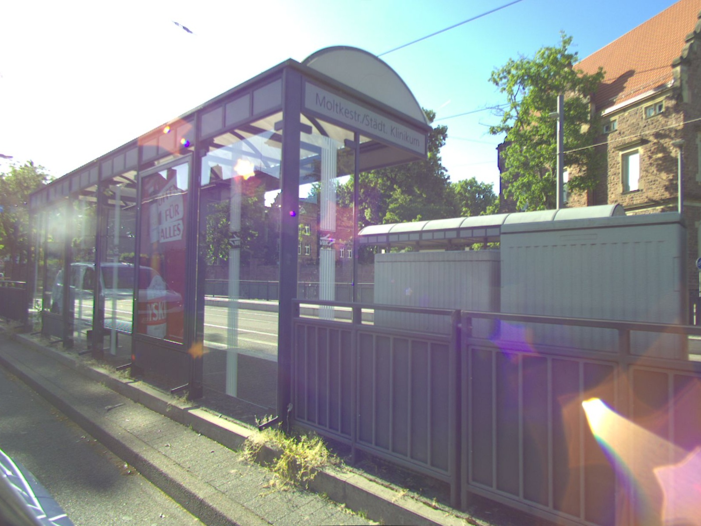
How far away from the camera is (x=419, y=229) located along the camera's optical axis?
1411 cm

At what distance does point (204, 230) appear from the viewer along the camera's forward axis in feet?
13.2

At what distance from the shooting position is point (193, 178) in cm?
408

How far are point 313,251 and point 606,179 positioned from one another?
2184 centimetres

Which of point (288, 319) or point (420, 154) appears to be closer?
point (420, 154)

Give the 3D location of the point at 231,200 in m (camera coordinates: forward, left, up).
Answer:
(3.70, 0.99, 0.50)

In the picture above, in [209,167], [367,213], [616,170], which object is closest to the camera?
[209,167]

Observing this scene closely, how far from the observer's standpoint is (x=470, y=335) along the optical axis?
11553 mm

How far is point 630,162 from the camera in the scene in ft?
89.9

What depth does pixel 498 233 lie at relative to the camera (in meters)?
12.1

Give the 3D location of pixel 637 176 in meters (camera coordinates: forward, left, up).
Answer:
(26.88, -18.17, 5.32)

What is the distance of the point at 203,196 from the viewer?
4.08 metres

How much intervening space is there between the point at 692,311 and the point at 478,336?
10016 millimetres

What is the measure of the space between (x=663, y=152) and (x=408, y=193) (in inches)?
902

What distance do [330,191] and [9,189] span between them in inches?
2188

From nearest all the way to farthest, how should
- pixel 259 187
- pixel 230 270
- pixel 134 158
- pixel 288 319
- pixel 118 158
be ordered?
pixel 230 270 → pixel 134 158 → pixel 118 158 → pixel 259 187 → pixel 288 319

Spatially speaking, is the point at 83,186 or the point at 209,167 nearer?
the point at 209,167

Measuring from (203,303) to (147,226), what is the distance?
136cm

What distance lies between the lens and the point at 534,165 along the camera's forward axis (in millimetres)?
26410

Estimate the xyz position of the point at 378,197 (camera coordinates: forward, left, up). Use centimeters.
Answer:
(4352, -281, 640)

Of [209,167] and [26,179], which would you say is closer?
[209,167]

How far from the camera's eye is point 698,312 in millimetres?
1618

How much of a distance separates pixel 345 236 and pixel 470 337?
83.2 ft
